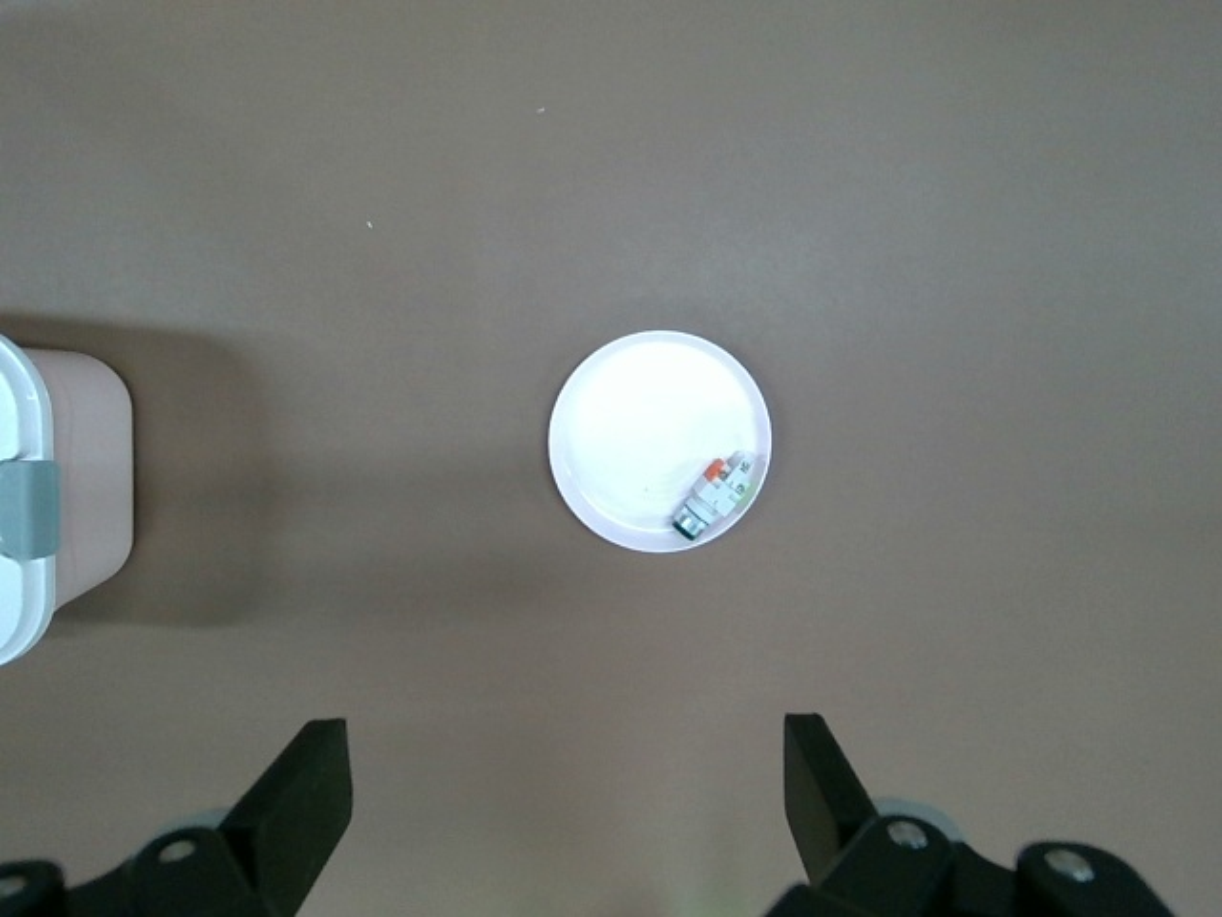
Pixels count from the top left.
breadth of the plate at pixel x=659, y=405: 0.185m
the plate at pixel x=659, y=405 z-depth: 0.621m
